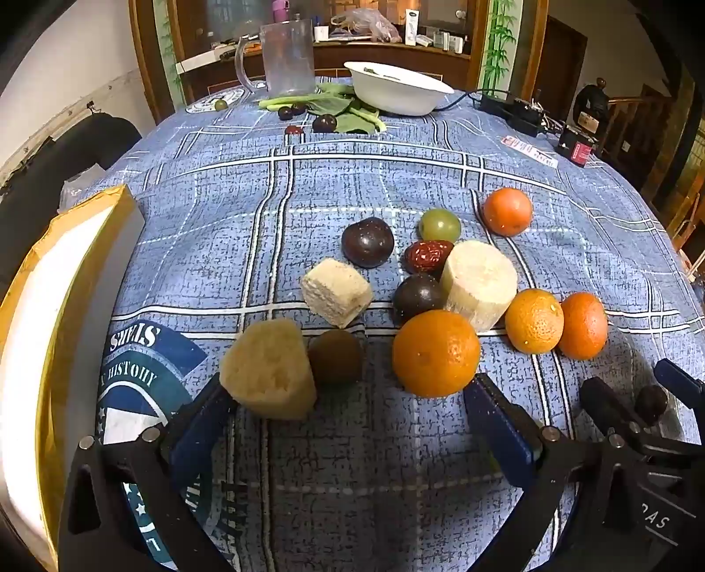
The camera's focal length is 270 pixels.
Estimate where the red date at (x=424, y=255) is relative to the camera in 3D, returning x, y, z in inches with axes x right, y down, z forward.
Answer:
1.5, -0.8, 5.3
